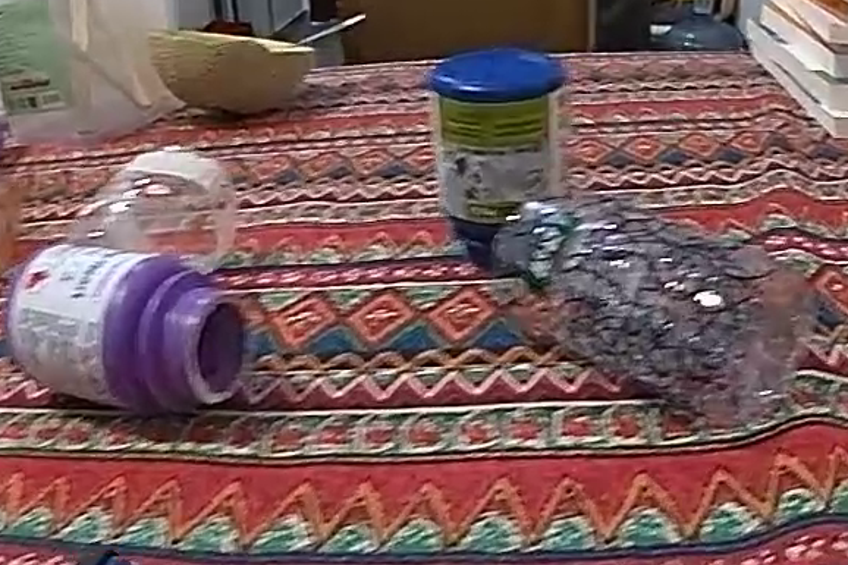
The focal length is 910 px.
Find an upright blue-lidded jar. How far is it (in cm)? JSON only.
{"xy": [498, 148], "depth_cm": 39.3}
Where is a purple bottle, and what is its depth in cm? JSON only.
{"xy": [123, 339], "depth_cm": 31.0}
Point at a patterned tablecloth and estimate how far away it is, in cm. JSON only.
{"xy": [520, 493], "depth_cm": 29.5}
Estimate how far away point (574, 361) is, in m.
0.364
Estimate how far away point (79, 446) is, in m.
0.326
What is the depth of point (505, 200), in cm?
40.6
